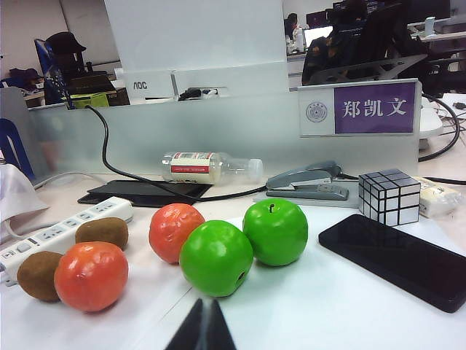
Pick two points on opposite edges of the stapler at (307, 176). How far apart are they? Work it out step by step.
True span ~ 5.3 cm
Edge pixels: (307, 165), (307, 197)
Span in the image = 197 - 165 = 32 px
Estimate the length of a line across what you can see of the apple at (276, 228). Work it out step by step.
True span ~ 7.9 cm
Edge pixels: (263, 200), (291, 261)
Span in the image = sqrt((291 - 263)**2 + (261 - 200)**2) = 67 px
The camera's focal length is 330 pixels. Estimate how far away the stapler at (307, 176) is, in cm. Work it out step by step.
Distance = focal length * true span / span in the image = 330 * 5.3 / 32 = 54.7 cm
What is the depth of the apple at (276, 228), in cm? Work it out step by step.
Distance = focal length * true span / span in the image = 330 * 7.9 / 67 = 38.9 cm
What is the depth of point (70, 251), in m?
0.367
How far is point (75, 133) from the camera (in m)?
0.810
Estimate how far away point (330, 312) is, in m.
0.328
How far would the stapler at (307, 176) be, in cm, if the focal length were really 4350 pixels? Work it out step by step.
Distance = focal length * true span / span in the image = 4350 * 5.3 / 32 = 720.5 cm
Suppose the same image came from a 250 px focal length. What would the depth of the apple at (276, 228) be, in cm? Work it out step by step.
Distance = focal length * true span / span in the image = 250 * 7.9 / 67 = 29.5 cm
